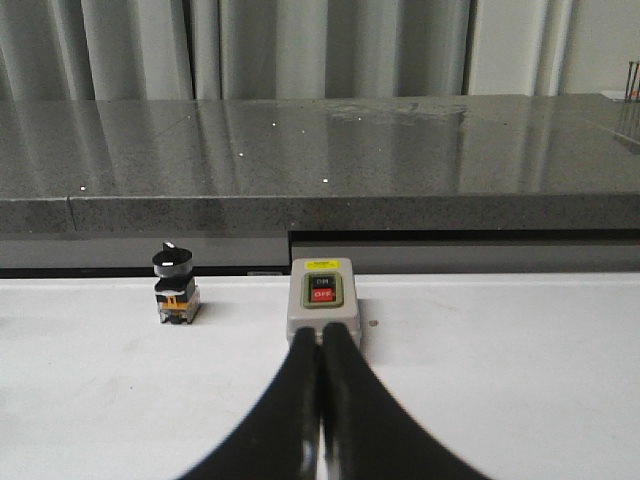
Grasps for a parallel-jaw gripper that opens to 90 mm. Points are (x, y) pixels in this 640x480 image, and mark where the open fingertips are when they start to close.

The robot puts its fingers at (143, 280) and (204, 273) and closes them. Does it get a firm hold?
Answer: Yes

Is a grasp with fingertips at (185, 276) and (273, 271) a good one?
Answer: No

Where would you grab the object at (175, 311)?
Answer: [[142, 280], [205, 269]]

